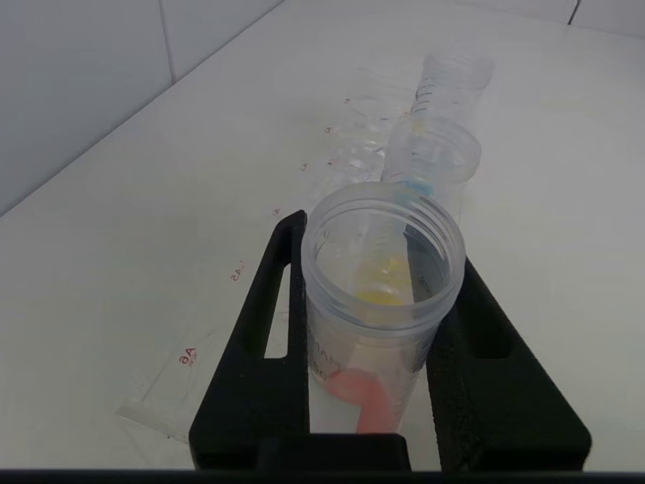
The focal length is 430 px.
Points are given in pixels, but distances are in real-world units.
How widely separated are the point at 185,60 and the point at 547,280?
36.4cm

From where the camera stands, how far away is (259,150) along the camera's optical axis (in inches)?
13.42

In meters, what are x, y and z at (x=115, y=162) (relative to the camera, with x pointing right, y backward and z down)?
(-0.151, -0.315, -0.058)

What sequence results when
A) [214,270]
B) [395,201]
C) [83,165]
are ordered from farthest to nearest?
[83,165]
[214,270]
[395,201]

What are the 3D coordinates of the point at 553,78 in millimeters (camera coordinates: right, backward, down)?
(257, -478, -181)

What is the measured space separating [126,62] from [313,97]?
0.528 feet

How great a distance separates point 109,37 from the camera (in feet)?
1.036

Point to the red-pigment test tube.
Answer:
[381, 296]

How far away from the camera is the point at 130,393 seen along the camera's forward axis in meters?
0.203

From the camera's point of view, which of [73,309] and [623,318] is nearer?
[73,309]

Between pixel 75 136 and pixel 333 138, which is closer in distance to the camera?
pixel 75 136

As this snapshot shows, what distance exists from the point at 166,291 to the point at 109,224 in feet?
0.224

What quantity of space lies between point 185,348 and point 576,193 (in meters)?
0.308

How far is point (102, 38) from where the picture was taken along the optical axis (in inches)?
12.16

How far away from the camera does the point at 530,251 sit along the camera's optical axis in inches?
11.43

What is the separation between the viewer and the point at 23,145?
0.894ft

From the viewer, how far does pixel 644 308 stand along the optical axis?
0.863ft

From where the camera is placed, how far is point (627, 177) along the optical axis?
359 millimetres
